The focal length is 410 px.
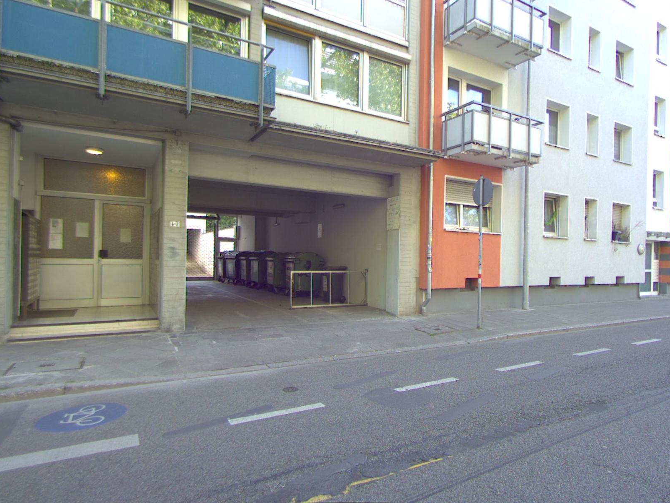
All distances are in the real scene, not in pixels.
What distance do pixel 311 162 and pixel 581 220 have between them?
10199 millimetres

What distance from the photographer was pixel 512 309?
36.3 feet

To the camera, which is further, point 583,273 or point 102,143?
point 583,273

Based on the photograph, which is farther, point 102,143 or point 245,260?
point 245,260

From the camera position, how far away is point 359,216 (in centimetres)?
1189

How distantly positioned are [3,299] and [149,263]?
3.26 m

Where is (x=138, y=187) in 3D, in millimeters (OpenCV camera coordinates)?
(-4470, -1389, 9624)

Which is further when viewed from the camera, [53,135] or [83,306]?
[83,306]

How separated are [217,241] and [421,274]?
17.9 metres

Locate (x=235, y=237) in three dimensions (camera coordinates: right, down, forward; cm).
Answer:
(-515, -69, 2183)

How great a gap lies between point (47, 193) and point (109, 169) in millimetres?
1240

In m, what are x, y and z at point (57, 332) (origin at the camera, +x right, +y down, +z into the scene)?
(-4.58, 1.28, 7.03)

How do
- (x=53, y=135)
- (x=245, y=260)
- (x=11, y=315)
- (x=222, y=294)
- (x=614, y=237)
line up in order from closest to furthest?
(x=11, y=315) → (x=53, y=135) → (x=222, y=294) → (x=614, y=237) → (x=245, y=260)

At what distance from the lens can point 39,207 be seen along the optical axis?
8759 mm

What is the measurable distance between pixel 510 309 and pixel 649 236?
9.63 metres

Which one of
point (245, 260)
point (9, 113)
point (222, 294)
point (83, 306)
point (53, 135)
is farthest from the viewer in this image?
point (245, 260)

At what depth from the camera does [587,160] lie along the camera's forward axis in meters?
13.5

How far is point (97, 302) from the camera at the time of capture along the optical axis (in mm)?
9263

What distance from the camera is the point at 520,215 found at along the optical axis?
11.9 metres

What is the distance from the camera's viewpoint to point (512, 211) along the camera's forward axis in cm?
1171

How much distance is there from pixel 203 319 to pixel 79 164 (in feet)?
14.1

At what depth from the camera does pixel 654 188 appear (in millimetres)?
16072

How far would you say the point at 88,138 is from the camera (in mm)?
7728
